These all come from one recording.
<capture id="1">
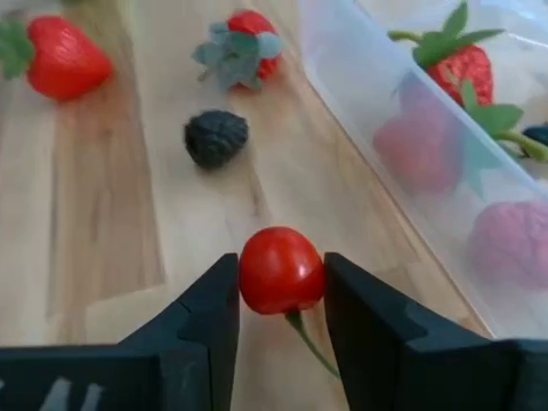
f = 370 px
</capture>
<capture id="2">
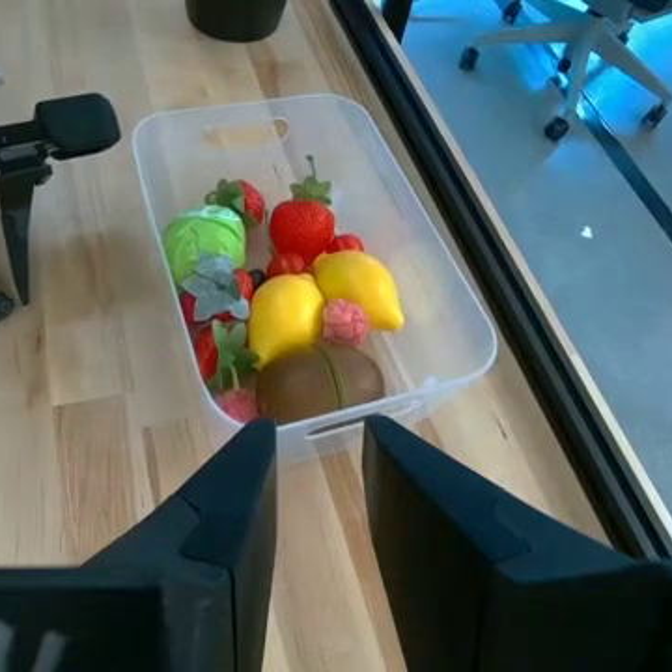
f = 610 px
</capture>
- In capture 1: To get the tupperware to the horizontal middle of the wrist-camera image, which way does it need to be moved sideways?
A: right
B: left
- B
